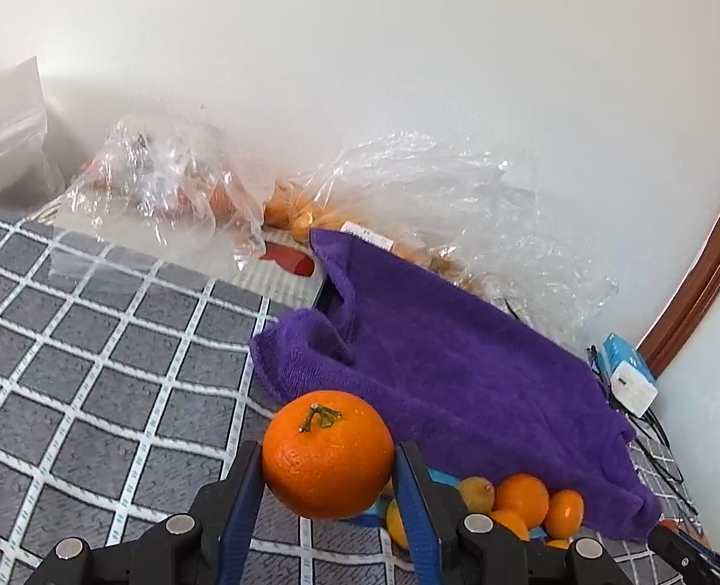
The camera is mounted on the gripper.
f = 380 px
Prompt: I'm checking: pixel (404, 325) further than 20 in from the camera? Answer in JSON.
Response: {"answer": false}

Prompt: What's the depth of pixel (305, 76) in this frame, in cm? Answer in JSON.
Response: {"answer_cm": 41.6}

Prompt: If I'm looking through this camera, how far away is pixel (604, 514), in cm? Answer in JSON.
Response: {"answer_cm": 22.3}

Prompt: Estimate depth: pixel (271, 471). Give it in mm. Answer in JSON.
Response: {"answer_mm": 95}

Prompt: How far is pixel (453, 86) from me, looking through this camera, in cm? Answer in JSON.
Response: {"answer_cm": 42.8}

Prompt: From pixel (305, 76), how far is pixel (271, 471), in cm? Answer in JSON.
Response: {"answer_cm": 45.3}

